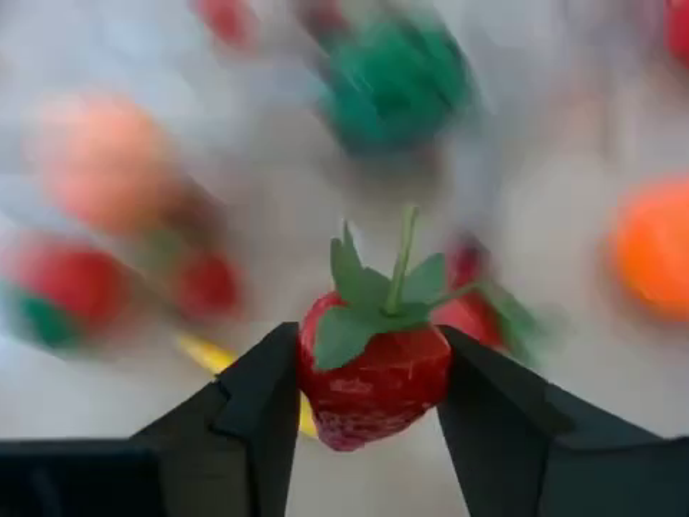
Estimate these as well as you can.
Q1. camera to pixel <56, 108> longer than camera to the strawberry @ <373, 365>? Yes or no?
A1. yes

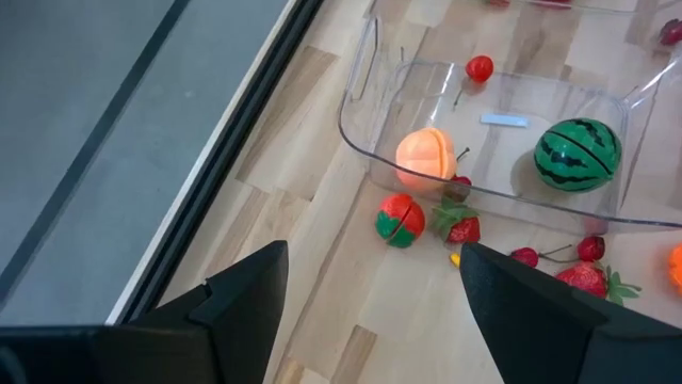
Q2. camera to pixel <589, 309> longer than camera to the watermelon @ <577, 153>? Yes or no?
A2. no

